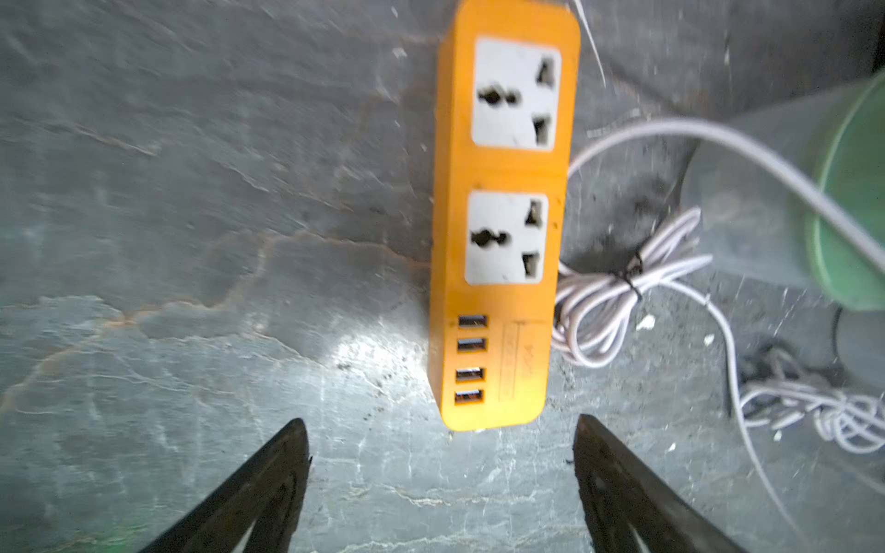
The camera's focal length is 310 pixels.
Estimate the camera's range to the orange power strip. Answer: 11.4 cm.
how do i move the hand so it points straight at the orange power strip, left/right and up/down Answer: Right: 2.6 cm and up: 10.4 cm.
